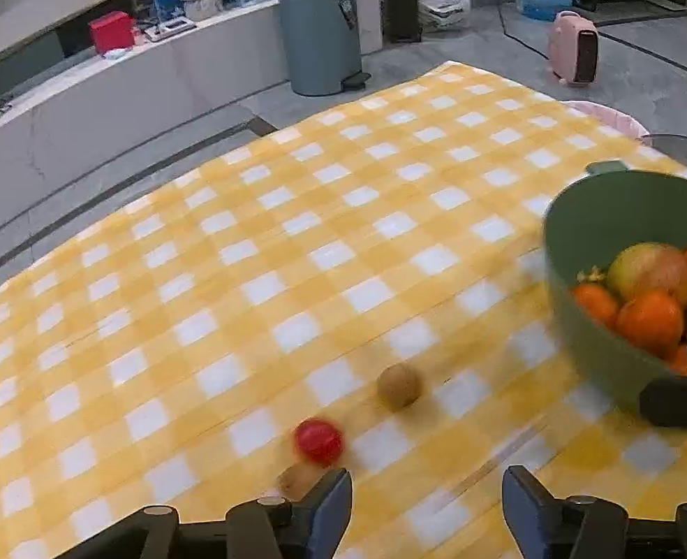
1. Estimate the distance that separates pixel (422,504) and the yellow-and-white checked cloth @ (285,252). Report lengths in cm. No need to be exact.
25
2. What depth would a depth sensor at the camera report for pixel (14,435)? Report lengths in cm. No need to be exact.
35
3. Straight-line distance, pixel (577,306) to pixel (591,352)? Report lengths in cm. No need to be exact.
3
